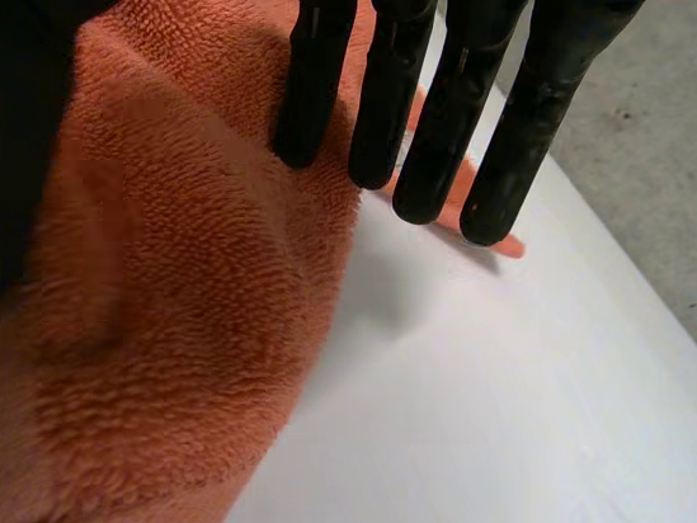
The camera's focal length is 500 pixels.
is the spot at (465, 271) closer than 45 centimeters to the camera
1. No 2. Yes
2. Yes
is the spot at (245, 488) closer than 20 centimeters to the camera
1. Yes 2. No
1. Yes
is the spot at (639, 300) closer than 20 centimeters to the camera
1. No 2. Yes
1. No
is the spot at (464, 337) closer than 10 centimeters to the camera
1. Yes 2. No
2. No
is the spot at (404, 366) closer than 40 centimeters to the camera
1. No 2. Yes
2. Yes
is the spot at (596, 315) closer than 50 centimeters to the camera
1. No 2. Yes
2. Yes
